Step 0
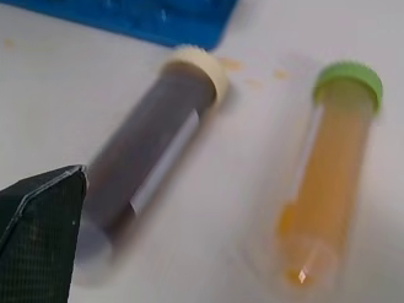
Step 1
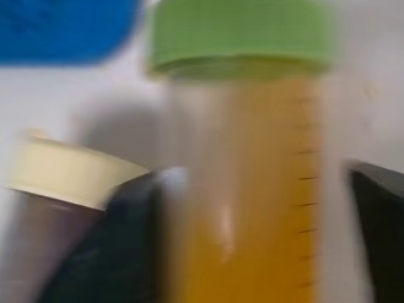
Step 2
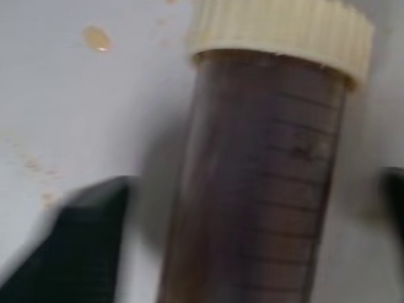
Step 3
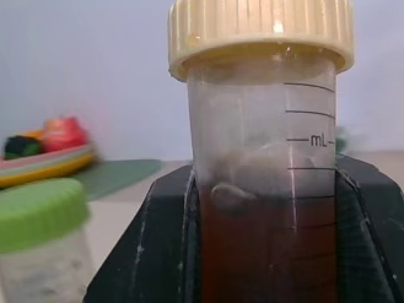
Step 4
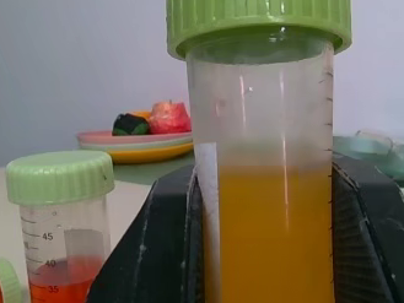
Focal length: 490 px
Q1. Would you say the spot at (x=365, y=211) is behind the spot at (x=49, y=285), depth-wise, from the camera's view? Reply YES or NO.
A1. NO.

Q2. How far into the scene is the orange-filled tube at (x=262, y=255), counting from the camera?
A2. 3.1 in, roughly.

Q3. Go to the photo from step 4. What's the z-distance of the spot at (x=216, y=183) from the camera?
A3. It's 3.1 in away.

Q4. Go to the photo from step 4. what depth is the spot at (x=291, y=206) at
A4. Around 3.0 in.

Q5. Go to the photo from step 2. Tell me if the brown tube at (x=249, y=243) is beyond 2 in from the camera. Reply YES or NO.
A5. YES.

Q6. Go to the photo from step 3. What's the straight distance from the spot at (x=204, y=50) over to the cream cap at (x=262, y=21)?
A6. Roughly 0.4 in in a straight line.

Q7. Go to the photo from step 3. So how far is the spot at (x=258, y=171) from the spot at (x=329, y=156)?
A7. The distance is about 0.6 in.

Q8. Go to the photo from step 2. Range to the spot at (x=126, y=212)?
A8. Close to 4.0 in.

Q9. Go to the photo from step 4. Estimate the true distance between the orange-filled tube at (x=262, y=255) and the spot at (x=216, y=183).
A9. roughly 0.5 in

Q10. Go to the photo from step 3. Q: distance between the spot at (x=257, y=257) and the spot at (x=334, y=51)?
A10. Around 1.5 in.

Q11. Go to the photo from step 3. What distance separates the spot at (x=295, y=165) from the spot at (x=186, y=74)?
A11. They're about 1.0 in apart.

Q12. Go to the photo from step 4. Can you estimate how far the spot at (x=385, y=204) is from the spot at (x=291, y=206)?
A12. Roughly 0.6 in in a straight line.

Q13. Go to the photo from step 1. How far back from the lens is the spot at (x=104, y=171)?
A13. About 4.3 in from the camera.

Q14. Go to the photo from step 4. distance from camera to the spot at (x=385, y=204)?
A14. I'd estimate 2.8 in.

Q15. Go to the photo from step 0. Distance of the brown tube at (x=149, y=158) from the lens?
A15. Roughly 7.9 in.

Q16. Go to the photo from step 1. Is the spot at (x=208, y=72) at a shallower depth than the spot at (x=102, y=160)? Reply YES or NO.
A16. YES.

